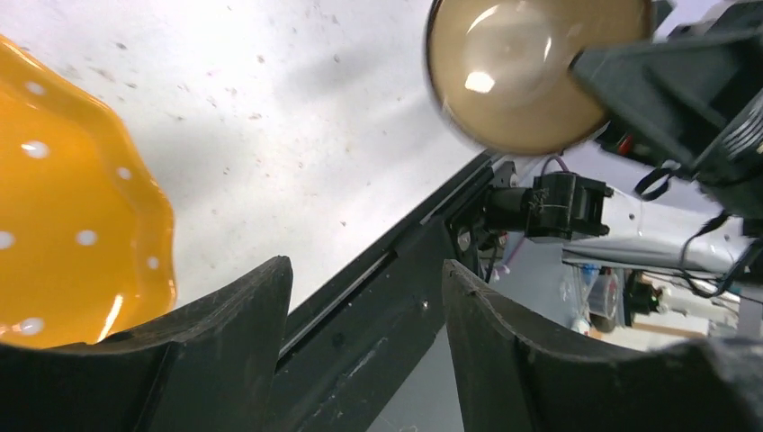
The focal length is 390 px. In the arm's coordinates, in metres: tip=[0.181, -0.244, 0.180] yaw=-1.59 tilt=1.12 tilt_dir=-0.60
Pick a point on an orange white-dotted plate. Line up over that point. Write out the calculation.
Orange white-dotted plate: at (85, 211)
Where the gripper would land: (187, 239)
Offset right in the picture ≈ -0.064 m
Offset up in the picture ≈ 0.020 m
Picture right, in the arm's axes = (cos(yaw), sin(yaw)) = (cos(-1.59), sin(-1.59)) = (-0.019, -1.000)
Picture up, in the arm's axes = (-sin(yaw), cos(yaw)) = (1.000, -0.019)
Move = offset right × picture right + offset up × picture up = -0.064 × (-0.019, -1.000) + 0.020 × (1.000, -0.019) = (0.021, 0.064) m
Goal = tip + move = (0.181, -0.244) + (0.021, 0.064) = (0.202, -0.180) m
Distance to move = √(0.021² + 0.064²) = 0.067 m
Lined up before the move (within 0.02 m)? 0.067 ≥ 0.02, so no
